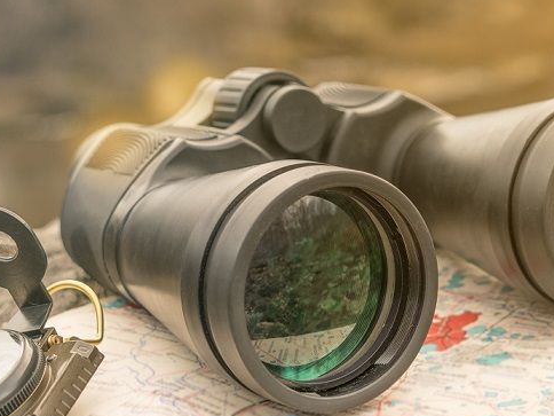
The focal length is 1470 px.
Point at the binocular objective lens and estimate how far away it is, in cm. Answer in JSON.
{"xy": [314, 287], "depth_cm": 42.5}
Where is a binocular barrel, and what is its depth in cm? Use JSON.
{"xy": [263, 264], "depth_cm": 41.2}
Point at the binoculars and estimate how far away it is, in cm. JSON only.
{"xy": [367, 219], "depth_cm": 43.0}
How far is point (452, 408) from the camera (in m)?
0.42
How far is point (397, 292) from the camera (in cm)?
43.4
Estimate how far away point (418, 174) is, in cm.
49.9
